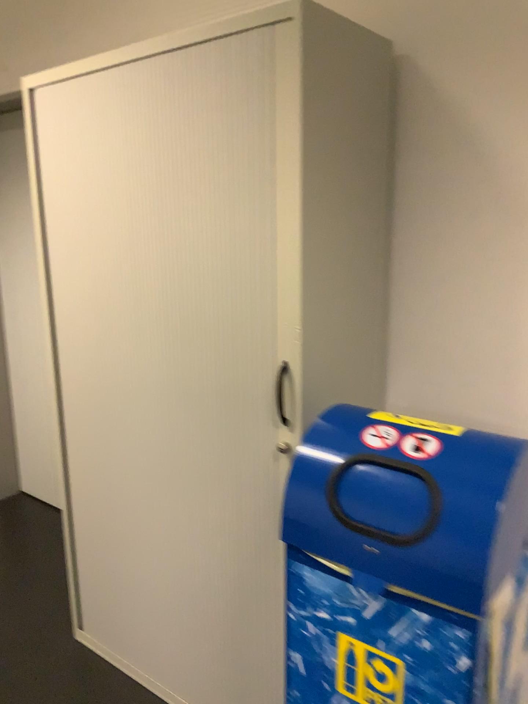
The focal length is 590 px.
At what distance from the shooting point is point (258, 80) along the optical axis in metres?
1.23

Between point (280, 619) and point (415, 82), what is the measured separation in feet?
4.45

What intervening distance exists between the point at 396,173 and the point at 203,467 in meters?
0.92

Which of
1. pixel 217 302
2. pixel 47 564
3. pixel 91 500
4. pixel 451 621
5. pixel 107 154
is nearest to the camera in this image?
pixel 451 621

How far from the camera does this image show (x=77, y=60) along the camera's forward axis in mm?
1605

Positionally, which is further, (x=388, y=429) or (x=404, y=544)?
(x=388, y=429)

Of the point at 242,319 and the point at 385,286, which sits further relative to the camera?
the point at 385,286

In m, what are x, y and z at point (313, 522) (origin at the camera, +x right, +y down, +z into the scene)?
(0.09, 0.32, 1.05)

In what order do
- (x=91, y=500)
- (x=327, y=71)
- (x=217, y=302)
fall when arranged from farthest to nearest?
1. (x=91, y=500)
2. (x=217, y=302)
3. (x=327, y=71)

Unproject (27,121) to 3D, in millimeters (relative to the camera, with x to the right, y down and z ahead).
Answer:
(-698, -662, 1738)

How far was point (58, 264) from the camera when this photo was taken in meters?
1.79

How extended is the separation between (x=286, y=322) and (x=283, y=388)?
0.50ft

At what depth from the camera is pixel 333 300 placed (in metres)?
1.41

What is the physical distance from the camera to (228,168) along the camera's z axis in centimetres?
132

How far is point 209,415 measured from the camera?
1.49 meters

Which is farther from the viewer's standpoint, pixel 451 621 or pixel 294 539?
pixel 294 539

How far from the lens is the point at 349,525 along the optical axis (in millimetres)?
1014

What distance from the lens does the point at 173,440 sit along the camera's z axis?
1592 millimetres

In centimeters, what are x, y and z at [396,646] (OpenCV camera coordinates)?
(23, 51, 99)

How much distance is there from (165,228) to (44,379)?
5.44 ft

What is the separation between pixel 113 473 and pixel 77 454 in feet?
0.58

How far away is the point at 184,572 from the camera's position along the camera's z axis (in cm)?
166

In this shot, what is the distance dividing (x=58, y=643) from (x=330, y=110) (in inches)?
77.8
